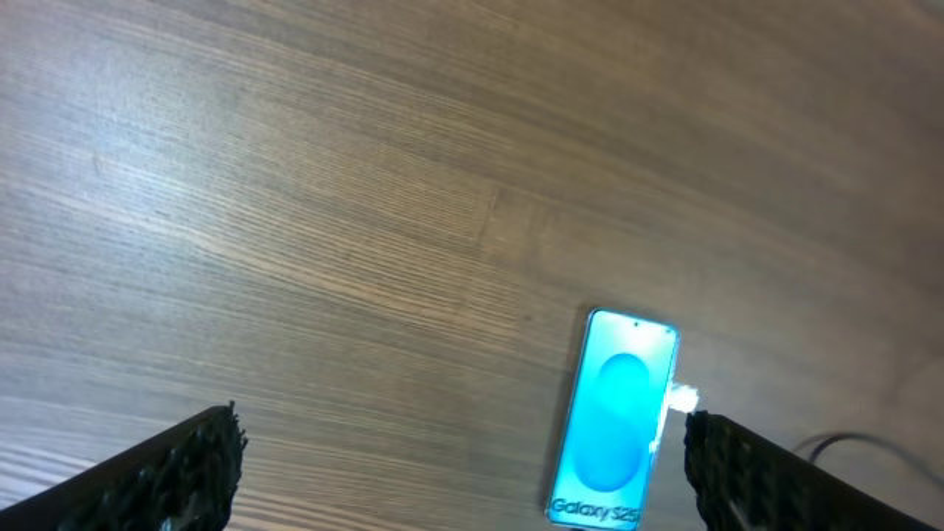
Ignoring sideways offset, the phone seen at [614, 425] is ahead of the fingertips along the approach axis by 0.17 m.
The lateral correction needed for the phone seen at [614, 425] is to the right.
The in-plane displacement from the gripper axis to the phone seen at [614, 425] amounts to 0.10 m right and 0.17 m down.
